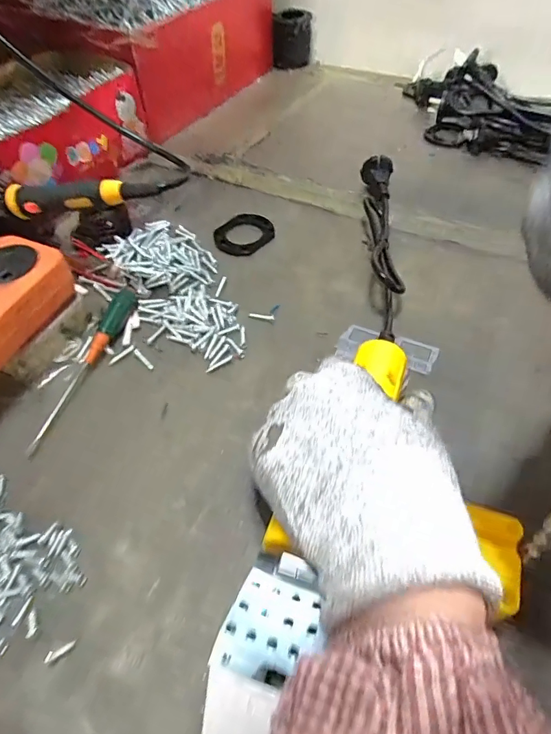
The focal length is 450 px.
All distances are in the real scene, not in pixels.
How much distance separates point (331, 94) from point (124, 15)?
0.272 meters

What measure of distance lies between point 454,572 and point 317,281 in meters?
0.288

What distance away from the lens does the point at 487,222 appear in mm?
450

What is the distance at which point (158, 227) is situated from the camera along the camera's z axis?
44.3 cm

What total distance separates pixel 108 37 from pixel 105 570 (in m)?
0.530

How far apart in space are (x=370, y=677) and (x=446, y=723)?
2.2 centimetres

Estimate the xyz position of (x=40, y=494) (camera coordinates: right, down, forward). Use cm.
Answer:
(-14.3, 7.8, 27.3)

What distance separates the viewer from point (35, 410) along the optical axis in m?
0.314

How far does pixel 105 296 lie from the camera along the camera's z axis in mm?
388

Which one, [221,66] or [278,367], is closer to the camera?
[278,367]

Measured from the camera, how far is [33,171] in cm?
41.8

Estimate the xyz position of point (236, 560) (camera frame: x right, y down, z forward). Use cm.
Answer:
(-2.2, 10.8, 24.9)

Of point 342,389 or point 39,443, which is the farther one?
point 39,443

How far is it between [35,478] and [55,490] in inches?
0.71

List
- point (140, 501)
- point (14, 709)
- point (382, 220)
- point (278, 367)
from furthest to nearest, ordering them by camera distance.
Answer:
point (382, 220) → point (278, 367) → point (140, 501) → point (14, 709)

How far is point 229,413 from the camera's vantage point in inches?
12.31

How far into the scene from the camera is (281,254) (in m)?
0.421

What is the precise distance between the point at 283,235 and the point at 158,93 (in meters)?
0.262

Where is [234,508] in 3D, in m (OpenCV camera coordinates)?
(-0.025, 0.085, 0.266)

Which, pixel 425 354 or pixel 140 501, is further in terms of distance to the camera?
pixel 425 354

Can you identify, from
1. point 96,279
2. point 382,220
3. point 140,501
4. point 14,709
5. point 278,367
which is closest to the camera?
point 14,709

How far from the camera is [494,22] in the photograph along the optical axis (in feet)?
2.234

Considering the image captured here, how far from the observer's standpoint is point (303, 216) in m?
0.454
